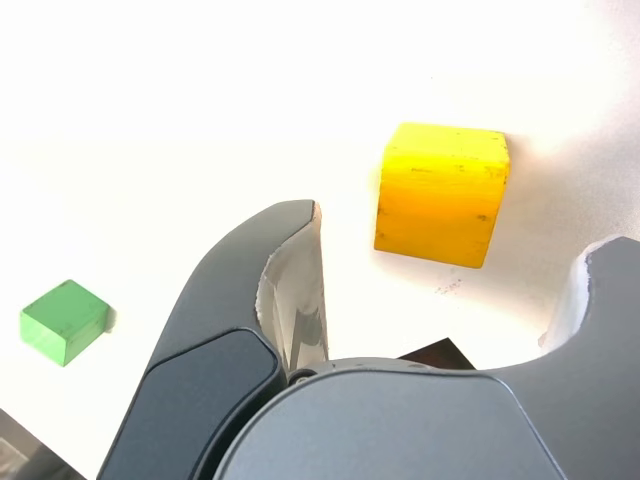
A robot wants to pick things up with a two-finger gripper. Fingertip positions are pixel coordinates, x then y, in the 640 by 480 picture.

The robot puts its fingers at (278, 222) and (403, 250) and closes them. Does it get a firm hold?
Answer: No

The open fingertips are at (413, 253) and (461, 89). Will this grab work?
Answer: Yes

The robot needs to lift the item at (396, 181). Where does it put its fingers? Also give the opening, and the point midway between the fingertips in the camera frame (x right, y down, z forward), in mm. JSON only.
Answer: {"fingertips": [[365, 171], [524, 192]], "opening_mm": 63, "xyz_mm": [51, -24, 159]}

